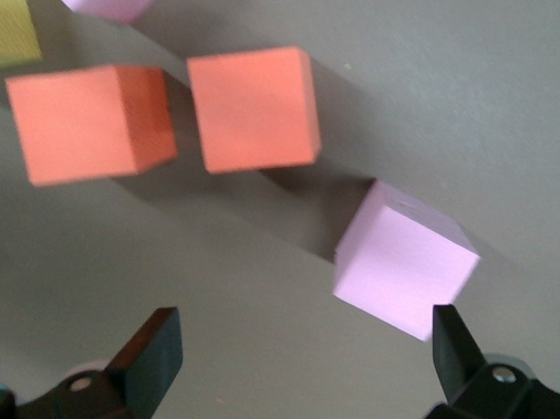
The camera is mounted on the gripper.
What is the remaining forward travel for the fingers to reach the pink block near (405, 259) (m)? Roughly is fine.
0.07m.
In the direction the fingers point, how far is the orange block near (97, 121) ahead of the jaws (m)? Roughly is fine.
0.08m.
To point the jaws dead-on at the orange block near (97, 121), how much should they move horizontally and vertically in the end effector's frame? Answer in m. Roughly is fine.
Left: 0.12m and up: 0.07m.
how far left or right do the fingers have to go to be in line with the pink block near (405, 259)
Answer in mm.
Right: 50mm.
